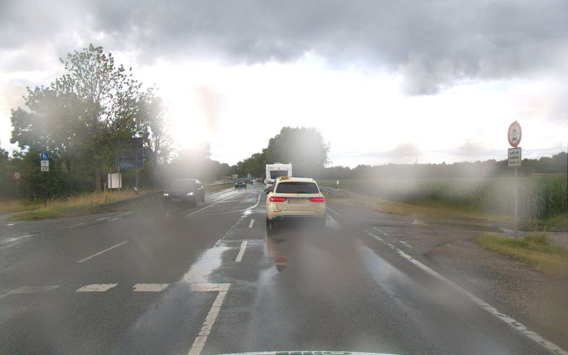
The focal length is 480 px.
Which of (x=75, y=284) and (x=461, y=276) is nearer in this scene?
(x=75, y=284)

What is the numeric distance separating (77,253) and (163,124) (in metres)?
48.2

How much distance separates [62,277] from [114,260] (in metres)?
1.42

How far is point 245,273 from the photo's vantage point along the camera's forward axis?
24.4 feet

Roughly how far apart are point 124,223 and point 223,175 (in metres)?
62.3

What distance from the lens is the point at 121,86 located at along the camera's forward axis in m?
38.4

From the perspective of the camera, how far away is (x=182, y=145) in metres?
53.8

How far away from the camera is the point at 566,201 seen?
21.0 m

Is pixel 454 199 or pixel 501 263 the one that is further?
pixel 454 199

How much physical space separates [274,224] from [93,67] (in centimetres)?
3004

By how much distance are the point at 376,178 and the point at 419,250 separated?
53.0 meters

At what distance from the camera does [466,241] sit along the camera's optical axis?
12234 millimetres

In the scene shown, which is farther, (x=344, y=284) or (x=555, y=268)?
(x=555, y=268)

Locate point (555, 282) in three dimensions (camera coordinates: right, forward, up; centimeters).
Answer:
(421, 753, -162)

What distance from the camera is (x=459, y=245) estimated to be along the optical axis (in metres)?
11.3

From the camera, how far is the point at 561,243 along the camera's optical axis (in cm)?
1347

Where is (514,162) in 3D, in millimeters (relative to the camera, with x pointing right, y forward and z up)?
(5583, 11795, 286)

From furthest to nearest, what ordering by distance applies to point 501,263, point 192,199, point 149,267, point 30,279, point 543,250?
point 192,199, point 543,250, point 501,263, point 149,267, point 30,279

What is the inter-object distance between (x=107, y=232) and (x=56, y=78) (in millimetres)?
29933

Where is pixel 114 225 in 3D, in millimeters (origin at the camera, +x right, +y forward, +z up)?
(-5837, 15974, -1621)

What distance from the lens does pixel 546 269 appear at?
8468 millimetres

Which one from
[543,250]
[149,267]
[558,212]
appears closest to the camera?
[149,267]

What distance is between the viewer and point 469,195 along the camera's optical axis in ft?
86.2
